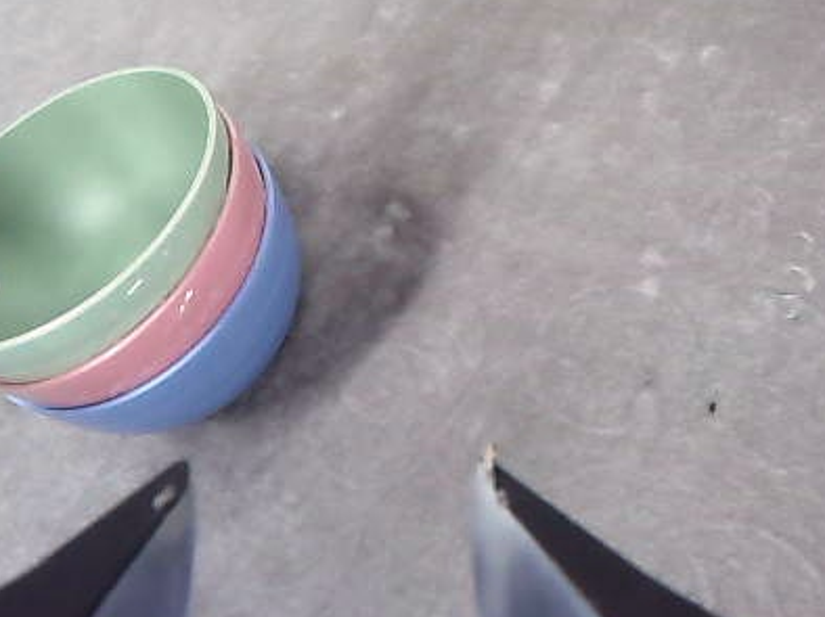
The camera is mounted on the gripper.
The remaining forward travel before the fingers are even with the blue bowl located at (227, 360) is 216 millimetres.
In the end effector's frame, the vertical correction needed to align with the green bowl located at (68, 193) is 40 millimetres down.
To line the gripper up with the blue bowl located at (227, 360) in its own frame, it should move 41 millimetres left and 80 millimetres down.
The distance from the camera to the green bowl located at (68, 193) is 444 millimetres.
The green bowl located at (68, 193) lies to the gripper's left.
